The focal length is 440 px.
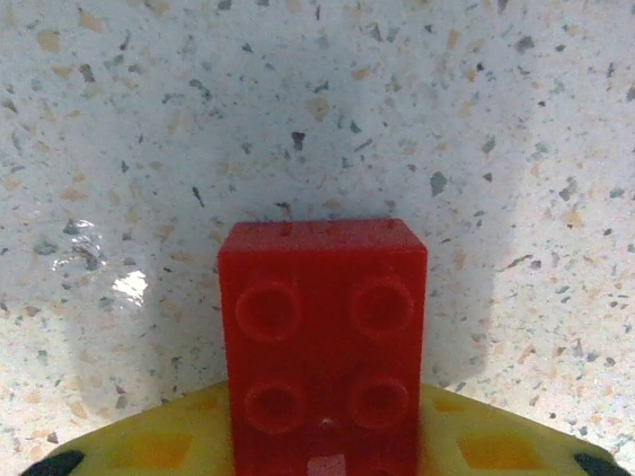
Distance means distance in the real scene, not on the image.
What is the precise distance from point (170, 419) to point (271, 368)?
0.019 meters

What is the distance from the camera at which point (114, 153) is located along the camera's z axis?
7.7 cm

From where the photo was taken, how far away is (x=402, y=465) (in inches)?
3.06

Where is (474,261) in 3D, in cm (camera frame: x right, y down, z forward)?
(3.2, 0.5, 8.9)

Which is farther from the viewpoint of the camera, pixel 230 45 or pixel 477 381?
pixel 477 381

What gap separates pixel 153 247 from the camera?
0.082 metres

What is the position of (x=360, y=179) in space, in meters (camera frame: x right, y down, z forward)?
(0.008, -0.011, 0.082)

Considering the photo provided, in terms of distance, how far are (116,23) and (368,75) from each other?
0.139ft

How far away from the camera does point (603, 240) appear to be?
91 mm

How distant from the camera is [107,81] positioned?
73mm

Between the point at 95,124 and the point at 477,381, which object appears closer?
the point at 95,124

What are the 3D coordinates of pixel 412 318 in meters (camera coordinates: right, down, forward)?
(0.015, 0.013, 0.071)

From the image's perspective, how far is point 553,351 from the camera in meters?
0.097

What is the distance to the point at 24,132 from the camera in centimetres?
7.4

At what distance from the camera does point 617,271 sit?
9.3cm

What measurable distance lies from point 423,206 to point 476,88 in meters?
0.023

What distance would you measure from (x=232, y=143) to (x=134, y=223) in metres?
0.023

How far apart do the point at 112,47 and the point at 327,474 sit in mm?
82

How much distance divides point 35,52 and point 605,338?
125 millimetres

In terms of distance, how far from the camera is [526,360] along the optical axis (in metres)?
0.097
